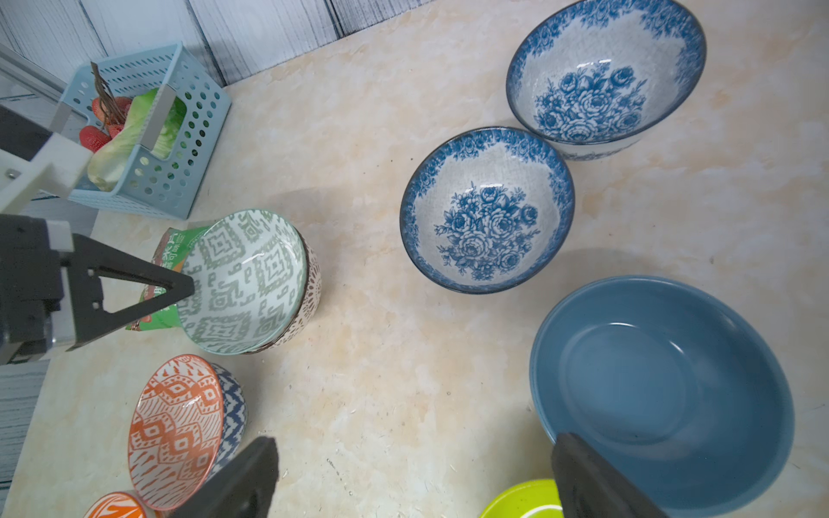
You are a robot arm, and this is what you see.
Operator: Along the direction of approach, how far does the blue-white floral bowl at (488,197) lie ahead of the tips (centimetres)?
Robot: 19.5 centimetres or so.
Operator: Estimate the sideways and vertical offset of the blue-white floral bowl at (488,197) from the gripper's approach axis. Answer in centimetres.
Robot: You'd move 6.6 centimetres right and 2.7 centimetres up.
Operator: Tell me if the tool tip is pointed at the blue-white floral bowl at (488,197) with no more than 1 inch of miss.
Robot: No
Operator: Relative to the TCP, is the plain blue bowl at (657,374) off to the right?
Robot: Yes
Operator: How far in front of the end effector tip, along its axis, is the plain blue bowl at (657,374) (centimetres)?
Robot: Close to 7.6 centimetres.
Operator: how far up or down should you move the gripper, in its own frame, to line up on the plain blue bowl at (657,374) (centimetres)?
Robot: Move the gripper 5.0 centimetres down.
